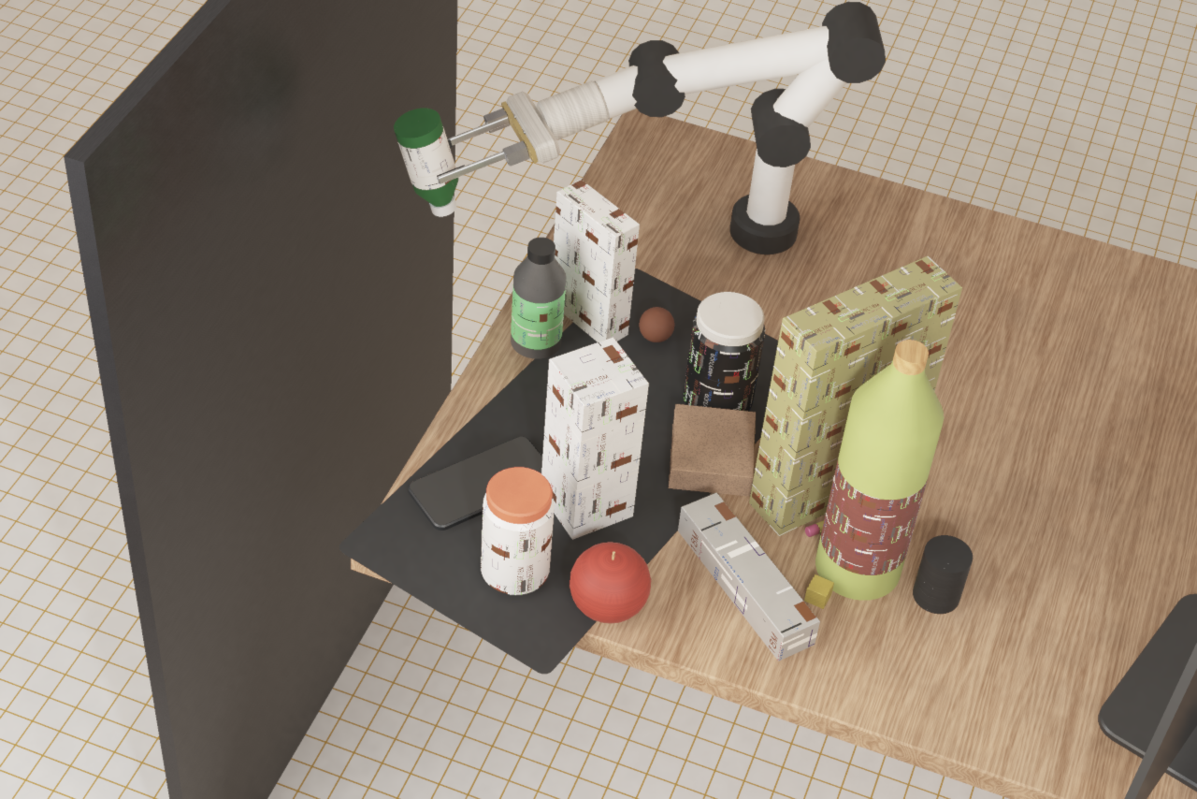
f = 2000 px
distance from camera to the jar at x=517, y=530? Answer: 6.3 ft
When you look at this picture and think about how far things are from the camera, which would you say is nearer, the box at x=593, y=436 or the spot at x=1087, y=381? Answer: The box at x=593, y=436
Would you say the cylinder at x=942, y=574 sits under 4 ft away from the camera? Answer: No
